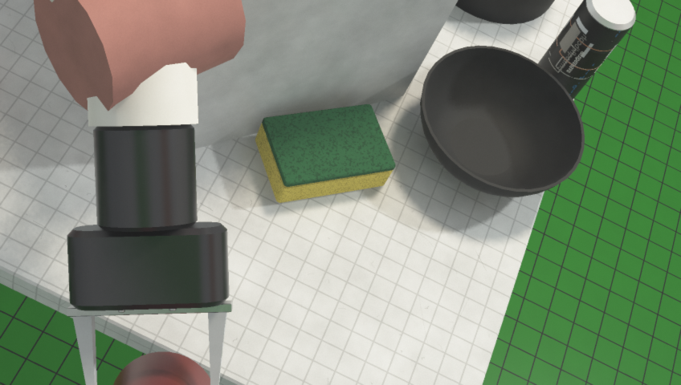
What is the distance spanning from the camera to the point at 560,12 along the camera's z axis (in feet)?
3.98

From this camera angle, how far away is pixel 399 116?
3.517 feet

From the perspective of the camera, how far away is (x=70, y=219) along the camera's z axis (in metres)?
0.91

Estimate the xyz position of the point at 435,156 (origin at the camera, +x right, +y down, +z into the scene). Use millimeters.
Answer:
(90, -34, 1016)

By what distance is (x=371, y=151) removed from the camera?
995mm

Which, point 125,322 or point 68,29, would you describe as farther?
point 125,322

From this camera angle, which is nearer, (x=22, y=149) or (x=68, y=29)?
(x=68, y=29)

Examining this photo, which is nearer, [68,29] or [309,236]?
[68,29]

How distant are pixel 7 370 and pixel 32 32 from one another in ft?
2.77

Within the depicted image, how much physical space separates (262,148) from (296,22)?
157 millimetres

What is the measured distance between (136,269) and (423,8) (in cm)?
38.0

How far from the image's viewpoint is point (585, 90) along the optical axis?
7.729ft

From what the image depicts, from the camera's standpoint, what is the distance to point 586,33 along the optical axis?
1048 millimetres

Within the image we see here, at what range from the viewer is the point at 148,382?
2.399 feet

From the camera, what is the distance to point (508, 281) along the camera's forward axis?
3.310ft

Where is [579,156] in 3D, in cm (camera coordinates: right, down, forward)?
(23.0, -3.5, 103.4)

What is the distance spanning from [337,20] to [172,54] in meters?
0.24
